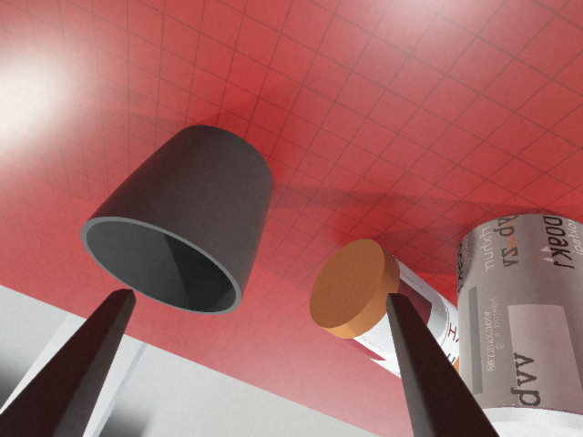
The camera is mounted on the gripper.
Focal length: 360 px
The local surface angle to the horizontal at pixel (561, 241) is 90°.
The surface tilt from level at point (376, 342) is 17°.
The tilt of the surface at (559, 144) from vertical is 90°.
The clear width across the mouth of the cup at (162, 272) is 85 mm.
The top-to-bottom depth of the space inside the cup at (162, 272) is 78 mm.
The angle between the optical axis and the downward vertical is 52°.
